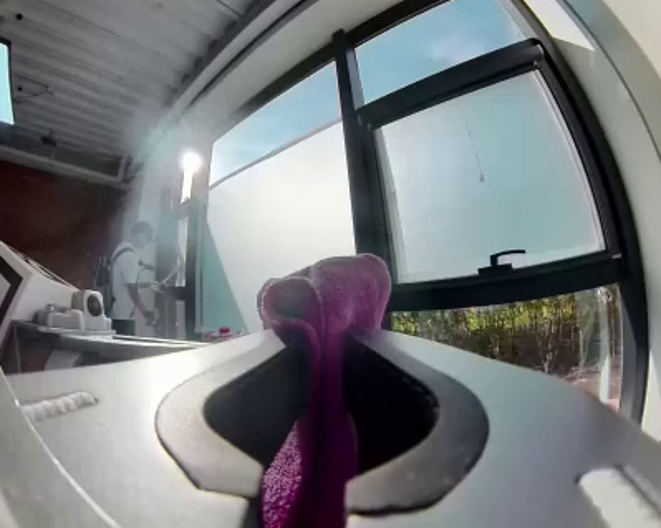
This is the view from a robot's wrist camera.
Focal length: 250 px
**Which one is deeper in the image, the surface at (284,204) or the surface at (154,90)?**
The surface at (154,90)

**What depth does the camera see the surface at (197,4) at (feet)?**
4 ft

**the depth at the surface at (532,211) (feet)?**
3 ft

**which is nearer, the surface at (246,80) or the surface at (197,111)**
The surface at (246,80)

**Estimate how far from the lens the surface at (120,43) is. Report lengths in feet.**
4 ft

